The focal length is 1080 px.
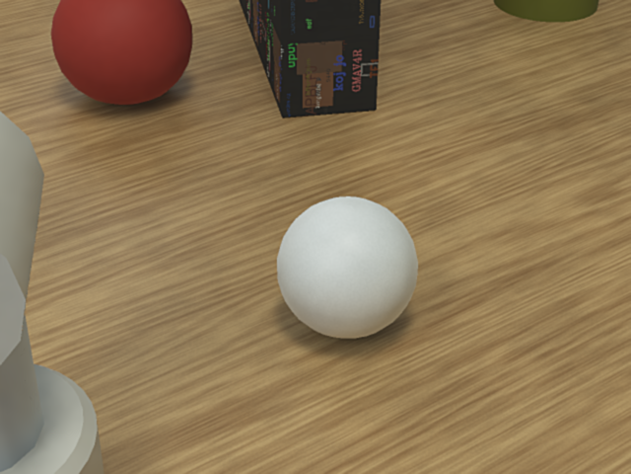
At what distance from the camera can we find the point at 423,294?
1.539 ft

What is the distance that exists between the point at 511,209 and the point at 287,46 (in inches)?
6.02

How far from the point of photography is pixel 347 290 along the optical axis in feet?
1.34

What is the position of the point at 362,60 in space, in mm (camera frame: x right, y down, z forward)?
(26, -97, 597)

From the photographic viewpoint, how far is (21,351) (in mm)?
323

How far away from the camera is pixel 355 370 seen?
0.43 m

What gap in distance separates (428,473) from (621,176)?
0.24 metres

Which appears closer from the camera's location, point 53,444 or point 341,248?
point 53,444

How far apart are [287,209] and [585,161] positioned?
0.536 ft

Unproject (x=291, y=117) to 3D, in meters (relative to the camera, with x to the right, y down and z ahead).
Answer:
(-0.014, -0.067, 0.608)

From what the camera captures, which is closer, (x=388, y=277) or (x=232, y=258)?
(x=388, y=277)

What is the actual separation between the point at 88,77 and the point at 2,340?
321mm

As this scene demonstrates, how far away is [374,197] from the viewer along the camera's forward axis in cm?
53.6

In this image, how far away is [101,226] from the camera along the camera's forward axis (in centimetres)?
51.3

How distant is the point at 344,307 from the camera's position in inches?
16.21

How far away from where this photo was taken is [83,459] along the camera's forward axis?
0.34 metres

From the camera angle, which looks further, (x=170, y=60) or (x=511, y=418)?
(x=170, y=60)
